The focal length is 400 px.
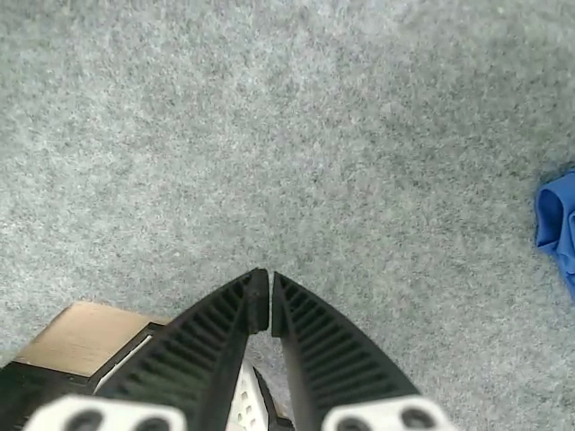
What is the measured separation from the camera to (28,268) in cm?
22.9

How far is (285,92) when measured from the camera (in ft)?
0.683

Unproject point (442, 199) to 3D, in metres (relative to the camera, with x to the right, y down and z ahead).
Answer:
(0.083, -0.009, 0.231)

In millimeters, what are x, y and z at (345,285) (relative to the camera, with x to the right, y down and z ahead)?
(29, 41, 238)

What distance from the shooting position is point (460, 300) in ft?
0.823

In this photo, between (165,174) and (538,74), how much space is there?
0.662 feet

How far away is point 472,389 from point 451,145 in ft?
0.531

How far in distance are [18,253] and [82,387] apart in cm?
9.8

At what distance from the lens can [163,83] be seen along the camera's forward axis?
0.671ft

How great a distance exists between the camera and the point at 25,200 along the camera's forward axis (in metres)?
0.220

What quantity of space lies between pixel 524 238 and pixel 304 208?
0.133 metres

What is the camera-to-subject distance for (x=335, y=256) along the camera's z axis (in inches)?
9.20

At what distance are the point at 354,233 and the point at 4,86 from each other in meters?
0.197

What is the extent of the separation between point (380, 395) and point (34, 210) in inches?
8.46

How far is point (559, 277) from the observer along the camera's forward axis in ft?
0.821

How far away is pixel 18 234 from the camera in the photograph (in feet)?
0.735

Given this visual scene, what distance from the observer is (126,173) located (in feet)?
0.714

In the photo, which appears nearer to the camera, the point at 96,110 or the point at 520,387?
the point at 96,110

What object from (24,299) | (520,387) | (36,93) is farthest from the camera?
(520,387)

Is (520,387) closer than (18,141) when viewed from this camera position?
No

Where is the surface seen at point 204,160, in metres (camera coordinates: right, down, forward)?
(-0.049, -0.030, 0.217)

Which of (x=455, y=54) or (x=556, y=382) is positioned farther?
(x=556, y=382)

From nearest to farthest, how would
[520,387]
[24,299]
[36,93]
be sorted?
[36,93]
[24,299]
[520,387]
